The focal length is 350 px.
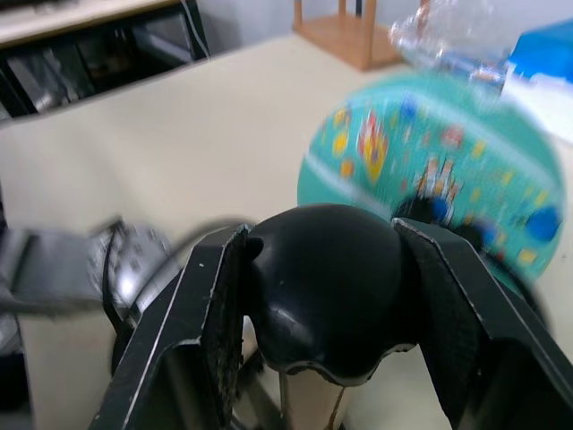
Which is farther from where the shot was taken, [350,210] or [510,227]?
[510,227]

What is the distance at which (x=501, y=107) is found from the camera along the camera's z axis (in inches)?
8.33

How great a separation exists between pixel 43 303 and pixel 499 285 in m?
0.264

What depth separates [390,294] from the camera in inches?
2.95

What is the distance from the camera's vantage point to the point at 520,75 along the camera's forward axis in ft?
1.482

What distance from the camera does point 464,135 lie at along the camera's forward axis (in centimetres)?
19.8

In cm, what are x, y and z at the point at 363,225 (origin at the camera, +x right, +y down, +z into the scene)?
(1.9, 0.3, 8.8)

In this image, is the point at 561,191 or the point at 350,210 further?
the point at 561,191

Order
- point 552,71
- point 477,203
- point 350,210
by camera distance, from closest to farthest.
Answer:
1. point 350,210
2. point 477,203
3. point 552,71

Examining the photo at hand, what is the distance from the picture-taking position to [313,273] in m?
0.076

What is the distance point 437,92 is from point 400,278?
0.178 meters

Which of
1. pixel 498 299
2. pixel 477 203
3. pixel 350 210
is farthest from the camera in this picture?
pixel 477 203

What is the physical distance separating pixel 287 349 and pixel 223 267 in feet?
0.069

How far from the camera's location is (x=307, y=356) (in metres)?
0.069

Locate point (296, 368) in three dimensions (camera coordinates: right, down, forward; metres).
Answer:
(0.002, 0.031, 0.070)

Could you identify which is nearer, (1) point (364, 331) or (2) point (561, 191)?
(1) point (364, 331)

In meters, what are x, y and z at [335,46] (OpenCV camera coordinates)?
(0.102, -0.338, 0.710)

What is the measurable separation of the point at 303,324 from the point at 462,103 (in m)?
0.193

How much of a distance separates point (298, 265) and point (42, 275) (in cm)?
23.1

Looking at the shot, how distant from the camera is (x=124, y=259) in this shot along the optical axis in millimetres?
250

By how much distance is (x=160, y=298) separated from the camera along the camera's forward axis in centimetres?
6.5

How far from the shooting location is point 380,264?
0.079 m
